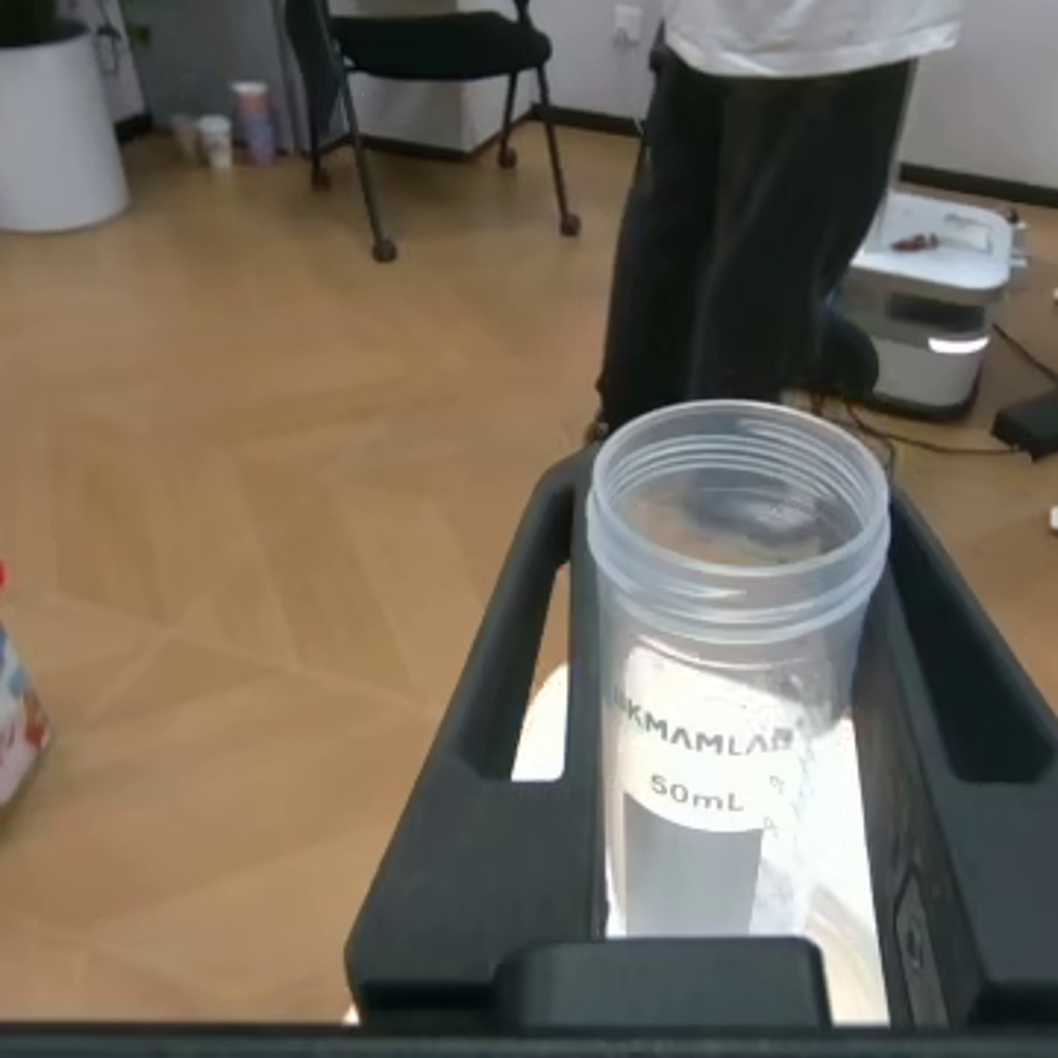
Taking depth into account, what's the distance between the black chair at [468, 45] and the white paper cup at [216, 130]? approximately 870mm
